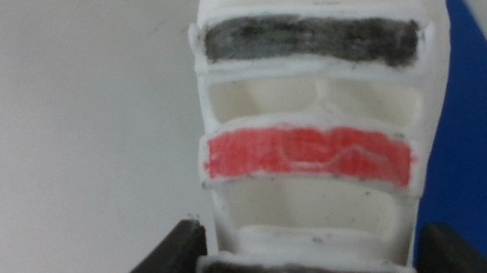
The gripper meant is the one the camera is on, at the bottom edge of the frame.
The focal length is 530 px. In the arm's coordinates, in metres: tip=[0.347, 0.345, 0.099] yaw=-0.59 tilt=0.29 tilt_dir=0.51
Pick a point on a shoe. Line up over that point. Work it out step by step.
Shoe: pixel (308, 126)
Spot straight below the gripper: (305, 272)
Error right in the image ≈ -0.004 m
Error up in the image ≈ 0.035 m
Image right, in the arm's axes = (cos(yaw), sin(yaw)) = (cos(-0.59), sin(-0.59)) = (0.831, -0.556)
Image up, in the arm's axes = (-sin(yaw), cos(yaw)) = (0.556, 0.831)
Move = error right · image right + error up · image up = -0.004 · (0.831, -0.556) + 0.035 · (0.556, 0.831) = (0.016, 0.031) m
New position = tip + move = (0.347, 0.345) + (0.016, 0.031) = (0.363, 0.376) m
Length of the move = √(0.016² + 0.031²) = 0.035 m
Lined up before the move (within 0.02 m)? 0.035 ≥ 0.02, so no
